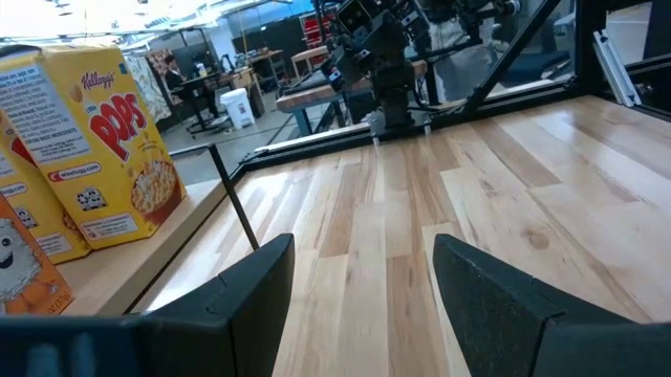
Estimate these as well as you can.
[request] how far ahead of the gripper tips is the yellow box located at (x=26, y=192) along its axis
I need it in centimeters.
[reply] Approx. 9 centimeters.
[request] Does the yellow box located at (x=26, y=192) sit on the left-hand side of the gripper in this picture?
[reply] Yep.
